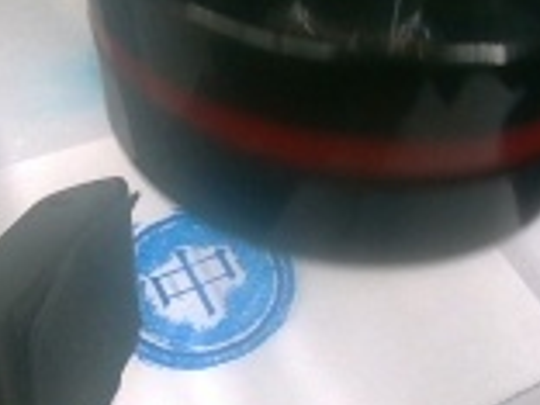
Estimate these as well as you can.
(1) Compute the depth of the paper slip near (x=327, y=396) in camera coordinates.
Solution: 15.7 cm
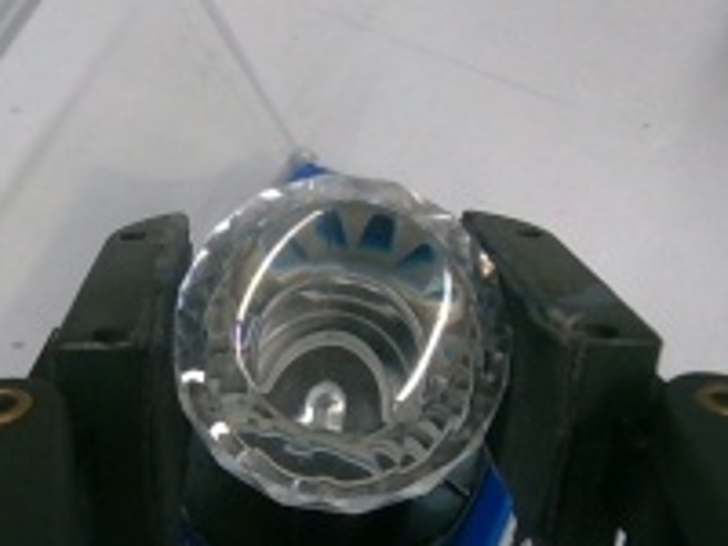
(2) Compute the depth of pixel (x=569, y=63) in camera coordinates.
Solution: 24.0 cm
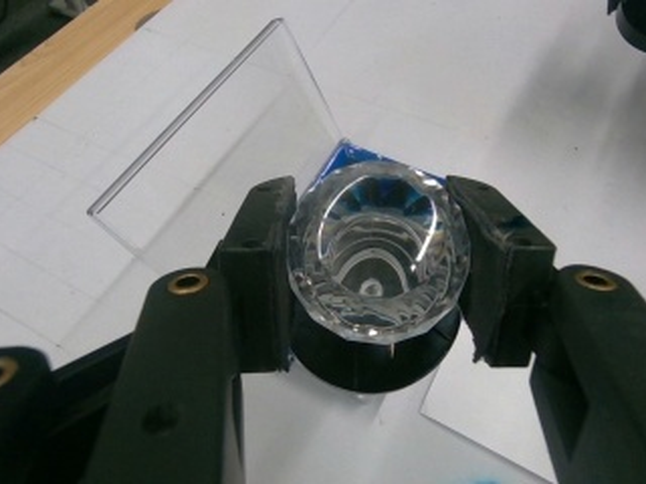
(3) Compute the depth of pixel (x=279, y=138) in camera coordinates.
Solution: 31.0 cm
